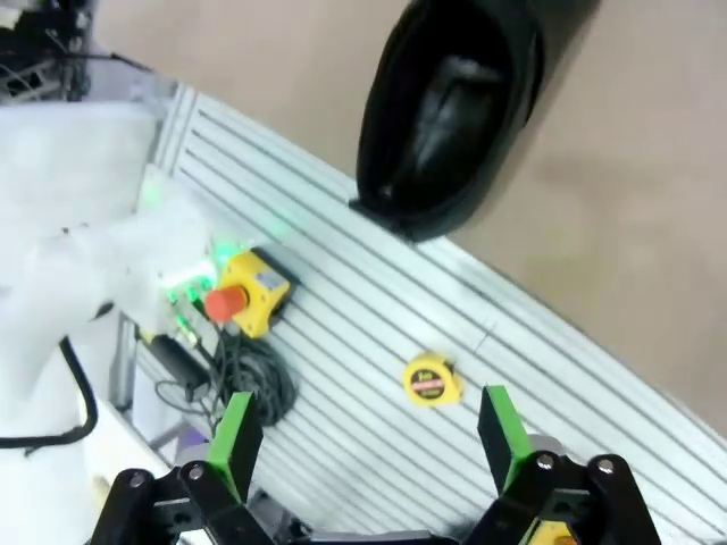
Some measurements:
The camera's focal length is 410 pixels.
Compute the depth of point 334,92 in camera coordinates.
0.271 metres
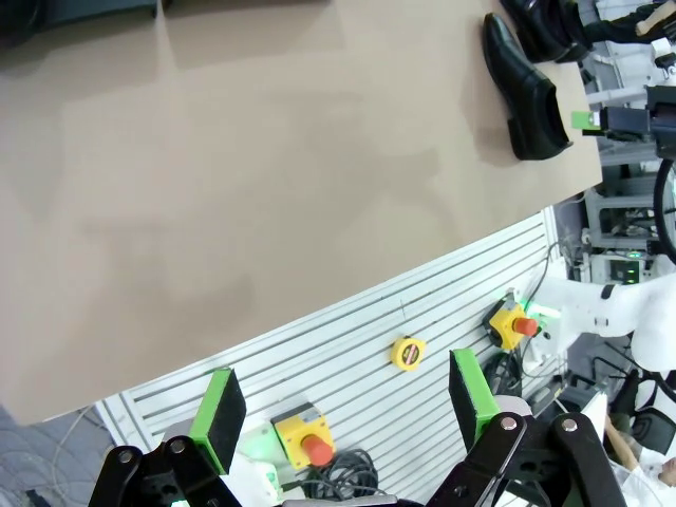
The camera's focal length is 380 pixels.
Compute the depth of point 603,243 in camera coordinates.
2.230 metres
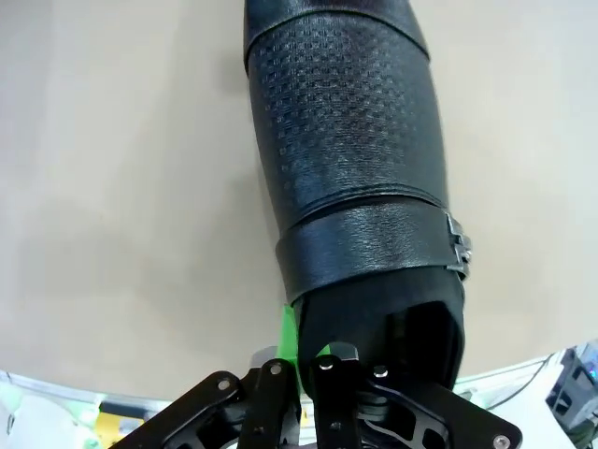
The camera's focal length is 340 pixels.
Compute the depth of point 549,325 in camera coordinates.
0.259 metres
